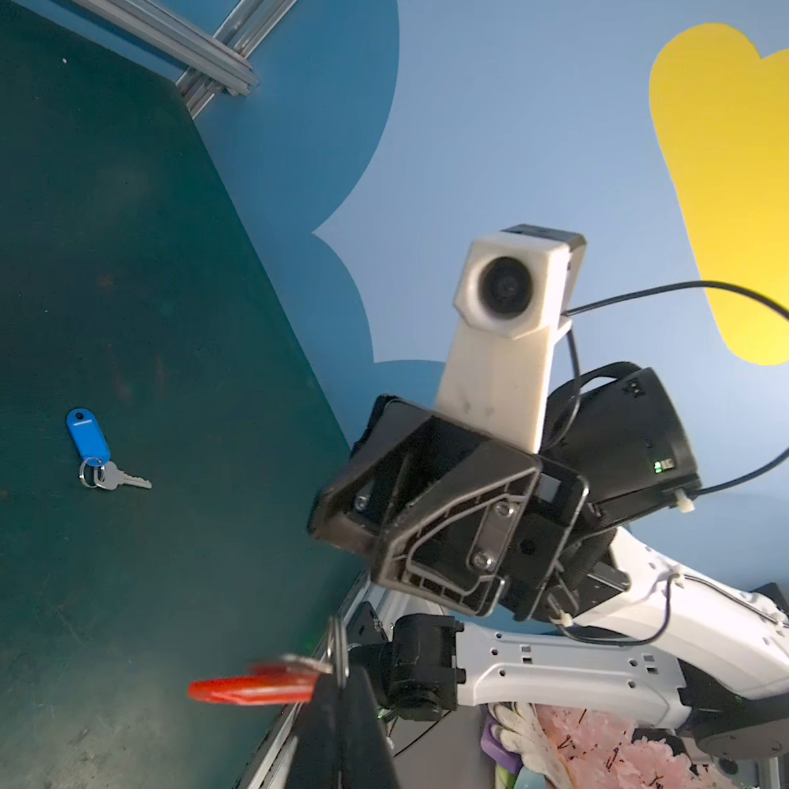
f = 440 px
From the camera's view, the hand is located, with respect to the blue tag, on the right.
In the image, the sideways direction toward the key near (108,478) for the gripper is left.
